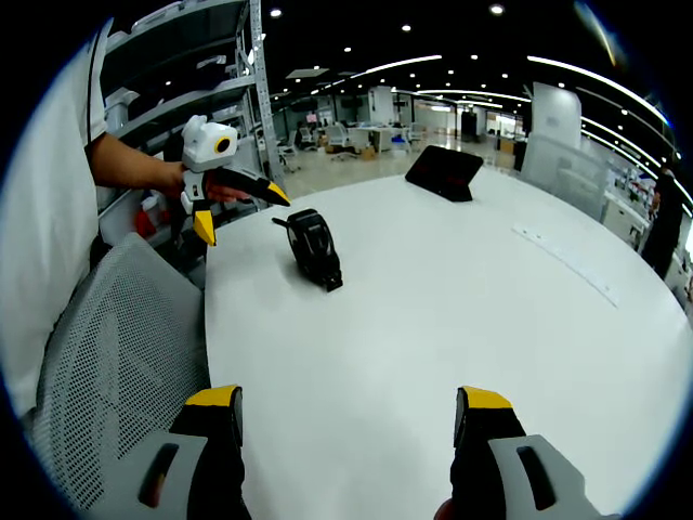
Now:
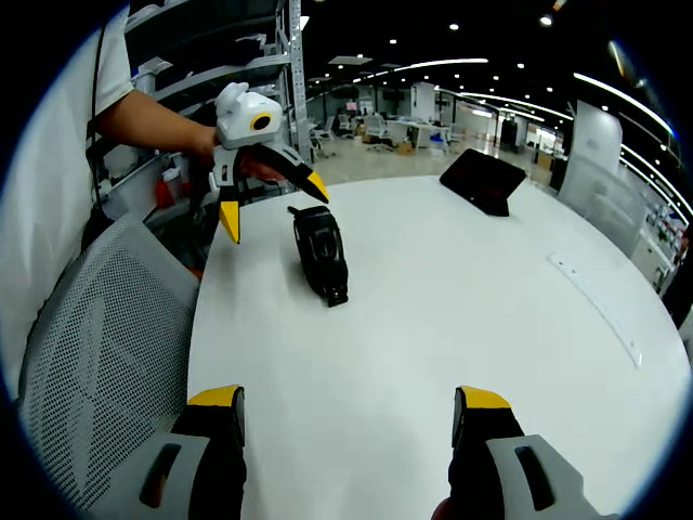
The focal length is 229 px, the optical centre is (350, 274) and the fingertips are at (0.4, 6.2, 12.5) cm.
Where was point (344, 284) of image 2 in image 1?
[338, 271]
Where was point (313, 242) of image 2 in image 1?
[308, 237]
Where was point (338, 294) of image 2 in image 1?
[334, 279]
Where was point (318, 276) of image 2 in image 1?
[316, 267]
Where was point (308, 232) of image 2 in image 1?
[302, 230]
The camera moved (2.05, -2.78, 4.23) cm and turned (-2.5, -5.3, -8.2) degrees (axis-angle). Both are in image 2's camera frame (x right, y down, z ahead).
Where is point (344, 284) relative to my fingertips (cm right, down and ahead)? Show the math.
In image 1: (338, 271)
Lens distortion: small
Corrected for the turn = (338, 271) rotated by (2.5, 5.3, 8.2) degrees = (360, 261)
Shift in y = 261 - 284 = -23 px
Pixels from centre = 261 - 274 = -13 px
Depth = (focal length · move down - pixels from centre · move ahead) / shift = (229 · (-2.78) - (-13) · 4.23) / (-23) = (-636.62 - (-54.99)) / (-23) = -581.63 / (-23) = 25.3 cm
Right of the camera = (x - centre x) · depth / focal length = (344 - 350) · 25.3 / 229 = -0.7 cm
Down from the camera = (y - centre y) · depth / focal length = (284 - 274) · 25.3 / 229 = 1.1 cm
From the fingertips = (right, down, depth) - fingertips = (-0.7, 1.1, 25.3) - (0.4, 6.2, 12.5) = (-1.1, -5.1, 12.8) cm
Would the fingertips close on that exact spot? no
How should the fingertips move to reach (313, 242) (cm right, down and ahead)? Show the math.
In image 1: (308, 237)
Lens distortion: small
Corrected for the turn = (308, 237) rotated by (2.5, 5.3, 8.2) degrees = (336, 223)
Shift in x = 336 - 313 = 23 px
Pixels from centre = 336 - 350 = -14 px
Depth = (focal length · move right - pixels from centre · move ahead) / shift = (229 · 2.05 - (-14) · 4.23) / 23 = (469.45 - (-59.22)) / 23 = 528.67 / 23 = 23.0 cm
Right of the camera = (x - centre x) · depth / focal length = (313 - 350) · 23.0 / 229 = -3.7 cm
Down from the camera = (y - centre y) · depth / focal length = (242 - 274) · 23.0 / 229 = -3.2 cm
From the fingertips = (right, down, depth) - fingertips = (-3.7, -3.2, 23.0) - (0.4, 6.2, 12.5) = (-4.1, -9.4, 10.5) cm
Would the fingertips close on that exact spot? no
